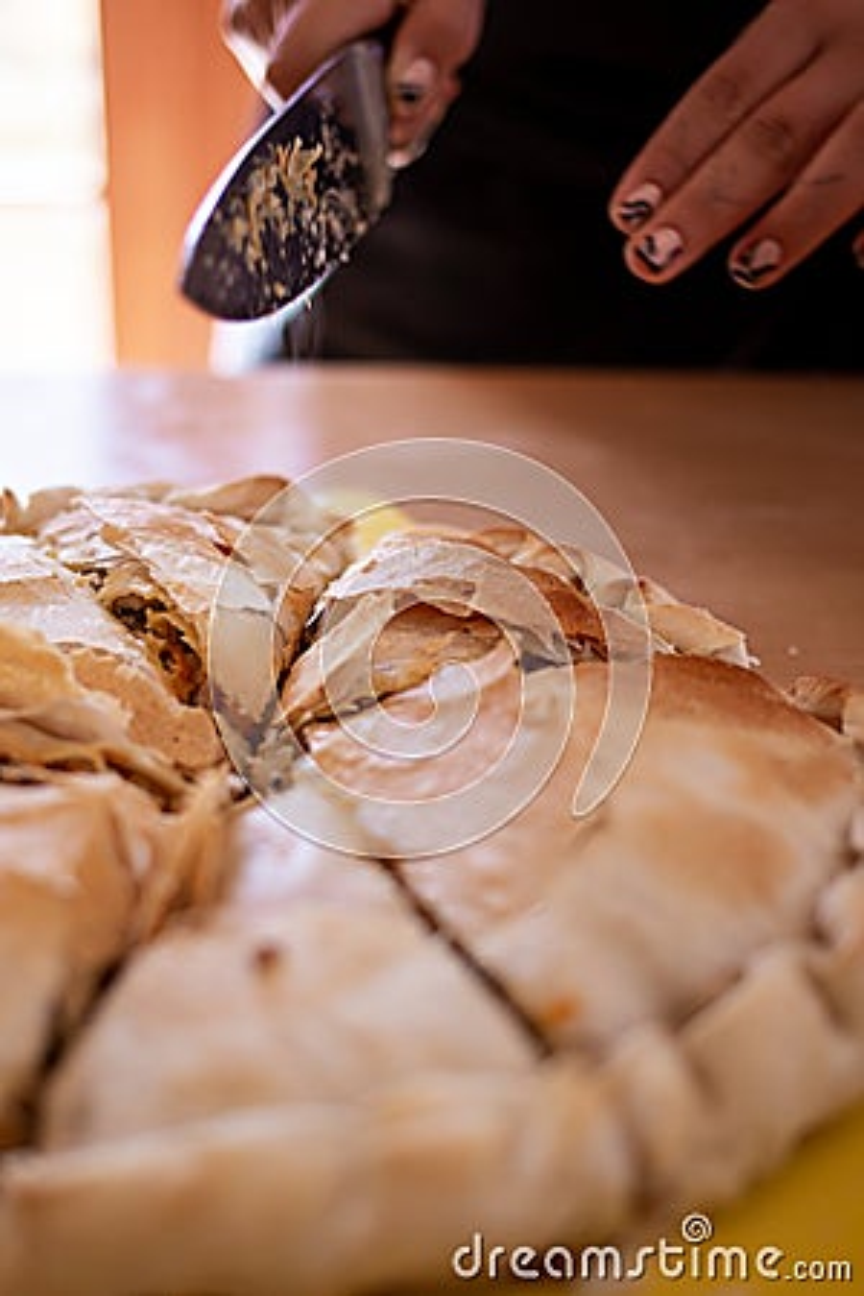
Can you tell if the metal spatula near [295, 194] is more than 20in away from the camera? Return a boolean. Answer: true
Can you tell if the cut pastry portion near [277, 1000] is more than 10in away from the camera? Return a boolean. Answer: true
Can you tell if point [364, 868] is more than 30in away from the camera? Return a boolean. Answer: false
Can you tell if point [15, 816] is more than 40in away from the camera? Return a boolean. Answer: false
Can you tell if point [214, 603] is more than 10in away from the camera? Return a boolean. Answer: true
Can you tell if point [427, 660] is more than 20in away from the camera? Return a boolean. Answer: true
